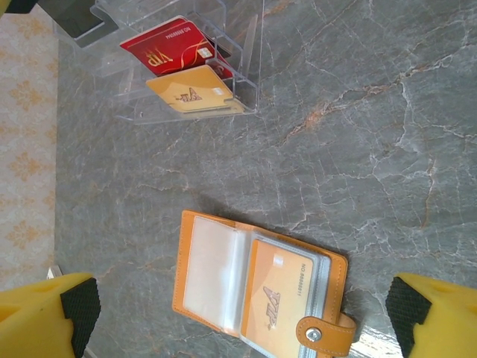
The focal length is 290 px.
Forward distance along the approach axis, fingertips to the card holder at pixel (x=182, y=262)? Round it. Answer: 14 centimeters
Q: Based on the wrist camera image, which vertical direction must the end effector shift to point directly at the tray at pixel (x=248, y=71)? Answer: up
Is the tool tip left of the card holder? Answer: no
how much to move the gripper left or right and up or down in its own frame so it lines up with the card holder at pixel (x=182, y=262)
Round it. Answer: left 6 centimeters and down 12 centimeters
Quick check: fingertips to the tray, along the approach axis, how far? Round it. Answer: 20 centimeters
